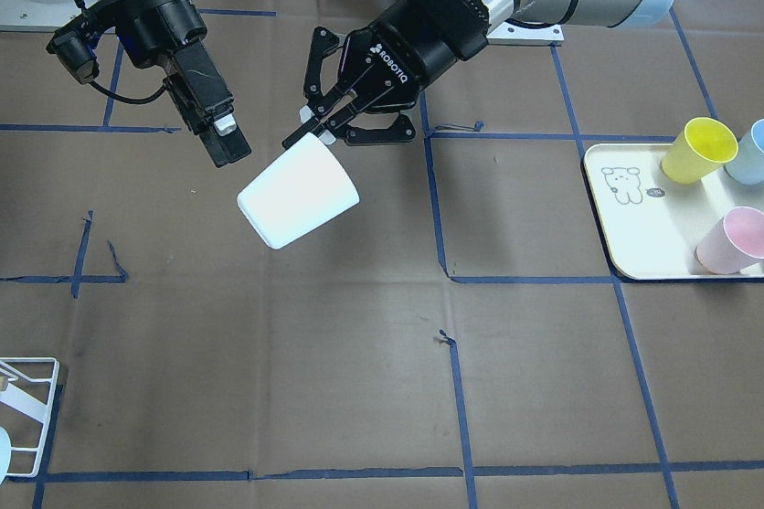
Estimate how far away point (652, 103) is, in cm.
103.5
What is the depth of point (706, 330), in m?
0.851
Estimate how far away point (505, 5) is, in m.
0.538
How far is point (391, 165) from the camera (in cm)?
95.3
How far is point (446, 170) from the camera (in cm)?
95.5
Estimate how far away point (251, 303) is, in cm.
83.6
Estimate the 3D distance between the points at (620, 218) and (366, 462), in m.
0.498
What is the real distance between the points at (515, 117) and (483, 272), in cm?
27.8
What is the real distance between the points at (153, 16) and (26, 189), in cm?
48.1
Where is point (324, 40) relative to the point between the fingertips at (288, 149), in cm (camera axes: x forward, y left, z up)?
-0.7, -3.1, 9.2
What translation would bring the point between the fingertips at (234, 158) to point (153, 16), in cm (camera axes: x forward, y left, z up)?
-5.2, 6.2, 11.8
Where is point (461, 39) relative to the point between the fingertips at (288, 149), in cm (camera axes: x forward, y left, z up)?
-7.6, -13.2, 7.7
